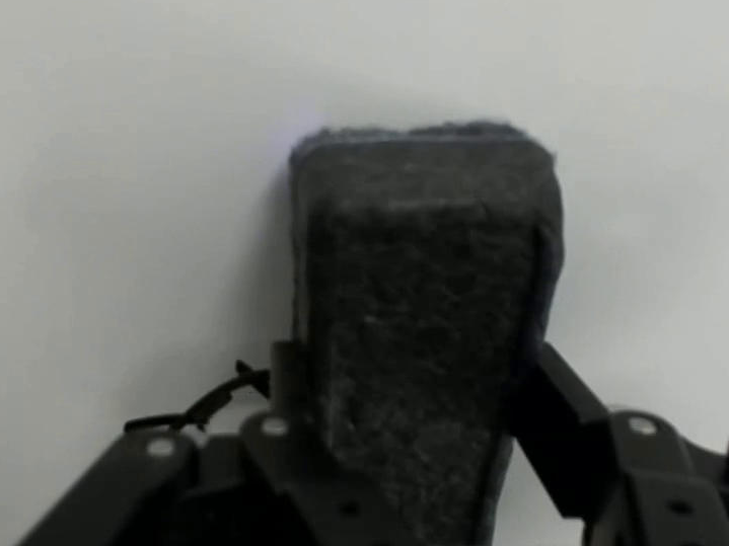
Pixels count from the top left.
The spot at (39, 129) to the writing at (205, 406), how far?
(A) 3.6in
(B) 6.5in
(A)
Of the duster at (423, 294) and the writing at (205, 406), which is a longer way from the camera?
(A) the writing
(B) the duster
(A)
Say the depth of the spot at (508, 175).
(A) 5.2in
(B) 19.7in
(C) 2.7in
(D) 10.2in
(A)
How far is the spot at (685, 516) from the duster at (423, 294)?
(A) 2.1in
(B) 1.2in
(A)
